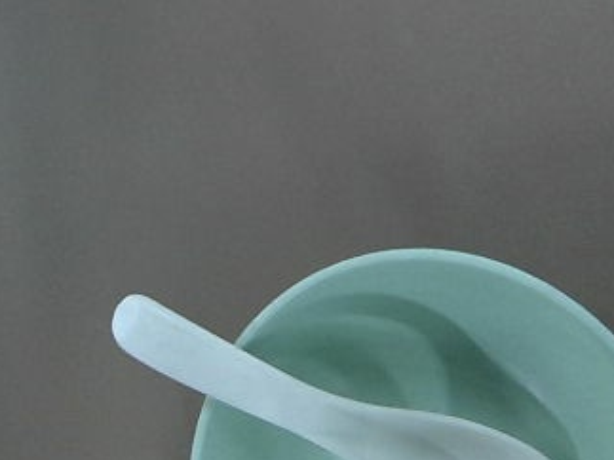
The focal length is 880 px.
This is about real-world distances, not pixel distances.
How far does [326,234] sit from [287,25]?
8.3 cm

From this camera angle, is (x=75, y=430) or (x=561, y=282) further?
(x=75, y=430)

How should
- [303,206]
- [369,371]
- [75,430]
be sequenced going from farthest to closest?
[75,430]
[303,206]
[369,371]

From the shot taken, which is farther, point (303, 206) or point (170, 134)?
point (170, 134)

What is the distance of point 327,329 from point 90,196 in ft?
0.436

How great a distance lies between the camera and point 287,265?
0.320 metres

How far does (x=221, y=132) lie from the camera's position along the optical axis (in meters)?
0.336

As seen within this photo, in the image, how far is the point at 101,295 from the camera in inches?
13.59

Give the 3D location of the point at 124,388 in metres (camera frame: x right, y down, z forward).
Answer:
(-0.069, 0.060, 0.336)

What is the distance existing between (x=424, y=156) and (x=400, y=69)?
3.4 cm

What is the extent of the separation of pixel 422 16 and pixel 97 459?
20.5 centimetres

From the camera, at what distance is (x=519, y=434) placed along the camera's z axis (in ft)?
0.901

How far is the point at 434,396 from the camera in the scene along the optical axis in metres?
0.285

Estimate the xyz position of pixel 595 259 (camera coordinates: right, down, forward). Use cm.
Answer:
(9.1, 0.9, 28.4)

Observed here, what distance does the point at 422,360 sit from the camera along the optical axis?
281mm

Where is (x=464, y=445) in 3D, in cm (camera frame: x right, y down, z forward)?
(4.7, 6.5, 27.4)

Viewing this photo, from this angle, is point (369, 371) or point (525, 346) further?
point (369, 371)

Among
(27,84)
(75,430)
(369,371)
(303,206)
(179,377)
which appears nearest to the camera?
(179,377)

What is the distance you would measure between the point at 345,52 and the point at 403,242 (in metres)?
0.075

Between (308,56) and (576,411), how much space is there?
15.6 cm

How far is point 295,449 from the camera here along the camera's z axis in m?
0.285

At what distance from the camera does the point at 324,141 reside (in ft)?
1.053

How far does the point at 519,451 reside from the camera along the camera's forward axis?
27.1 centimetres
